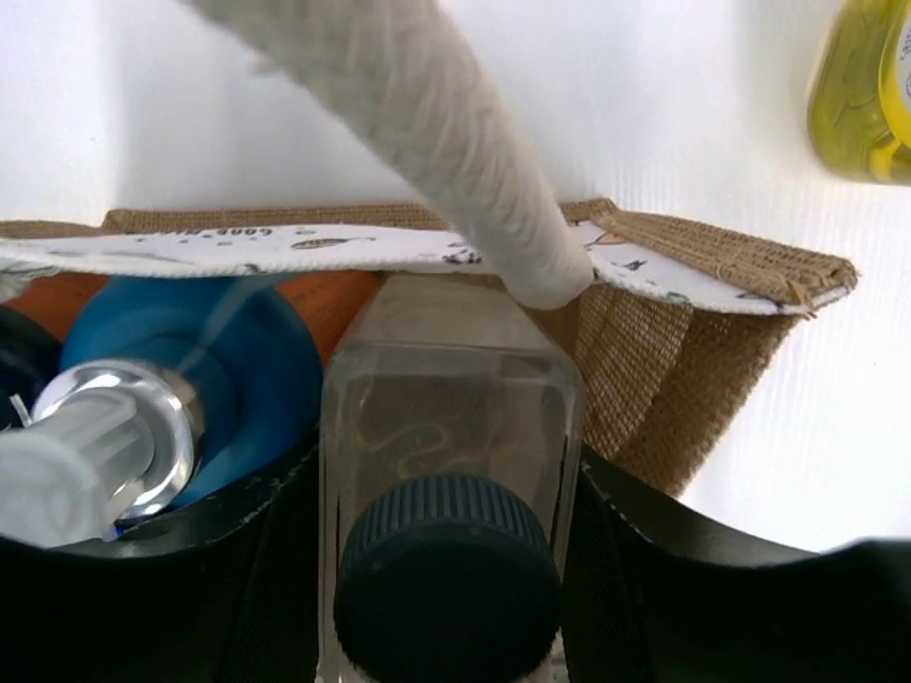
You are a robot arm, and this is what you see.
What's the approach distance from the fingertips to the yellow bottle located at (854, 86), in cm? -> The remaining forward travel before the fingers are even with the yellow bottle located at (854, 86) is 13.1 cm.
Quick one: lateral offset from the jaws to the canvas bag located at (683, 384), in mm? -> The left-right offset of the canvas bag located at (683, 384) with respect to the end effector is 51 mm right.
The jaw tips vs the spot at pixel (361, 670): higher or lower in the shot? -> The jaw tips are higher in the shot.
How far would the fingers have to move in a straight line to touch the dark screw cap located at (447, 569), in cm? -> The dark screw cap located at (447, 569) sits 6.8 cm from the gripper's fingertips.
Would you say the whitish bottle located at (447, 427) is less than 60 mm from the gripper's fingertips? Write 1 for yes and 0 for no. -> 1
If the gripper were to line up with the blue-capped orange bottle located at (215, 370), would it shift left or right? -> Horizontally, the blue-capped orange bottle located at (215, 370) is offset from the gripper to the left.
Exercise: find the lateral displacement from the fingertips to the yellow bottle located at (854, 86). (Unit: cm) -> To line the gripper up with the yellow bottle located at (854, 86), it needs to move 15.7 cm right.
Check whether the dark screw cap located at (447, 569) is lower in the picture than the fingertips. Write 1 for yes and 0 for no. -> 1.
